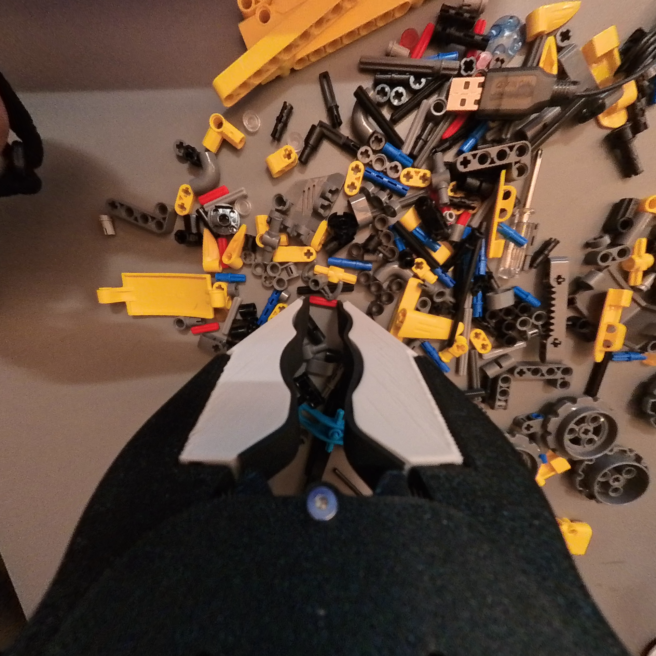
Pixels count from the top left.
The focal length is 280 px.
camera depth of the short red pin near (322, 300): 5.9 inches
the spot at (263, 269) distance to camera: 5.9 inches
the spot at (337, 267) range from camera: 5.8 inches
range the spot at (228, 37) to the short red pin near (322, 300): 5.1 inches
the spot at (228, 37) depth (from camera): 5.0 inches
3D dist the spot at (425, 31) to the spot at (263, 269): 5.0 inches
